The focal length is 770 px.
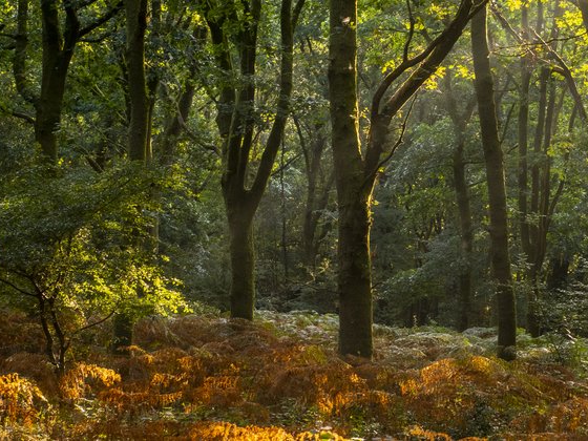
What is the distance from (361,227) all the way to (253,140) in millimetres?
6718

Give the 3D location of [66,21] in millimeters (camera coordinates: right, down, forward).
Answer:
(-4014, -3548, 14312)

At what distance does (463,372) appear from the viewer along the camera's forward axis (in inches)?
392

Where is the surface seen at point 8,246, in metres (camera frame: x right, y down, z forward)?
(-2.63, 0.24, 7.53)

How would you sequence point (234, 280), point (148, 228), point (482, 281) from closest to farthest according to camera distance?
point (148, 228) → point (234, 280) → point (482, 281)

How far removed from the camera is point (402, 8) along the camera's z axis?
2035cm

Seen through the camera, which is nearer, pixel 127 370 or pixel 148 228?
pixel 127 370

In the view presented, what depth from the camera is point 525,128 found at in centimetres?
2077

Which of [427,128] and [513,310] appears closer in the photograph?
[513,310]

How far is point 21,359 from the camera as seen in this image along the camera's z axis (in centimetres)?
963

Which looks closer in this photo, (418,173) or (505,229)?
(505,229)

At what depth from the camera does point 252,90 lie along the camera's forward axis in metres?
14.9

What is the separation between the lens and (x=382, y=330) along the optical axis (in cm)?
1839

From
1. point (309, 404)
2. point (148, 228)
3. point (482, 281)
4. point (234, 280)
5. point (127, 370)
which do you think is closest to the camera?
point (309, 404)

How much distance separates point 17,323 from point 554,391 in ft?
26.3

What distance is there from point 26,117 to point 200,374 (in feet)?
33.0

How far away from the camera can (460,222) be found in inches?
952

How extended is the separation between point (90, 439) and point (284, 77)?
9.17m

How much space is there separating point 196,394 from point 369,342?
3.14m

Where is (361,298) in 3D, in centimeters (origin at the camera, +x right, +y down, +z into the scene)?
(95, 110, 1078)

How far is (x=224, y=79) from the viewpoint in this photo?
13.5 meters

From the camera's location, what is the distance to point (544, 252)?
21.6m

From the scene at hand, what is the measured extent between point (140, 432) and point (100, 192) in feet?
8.84
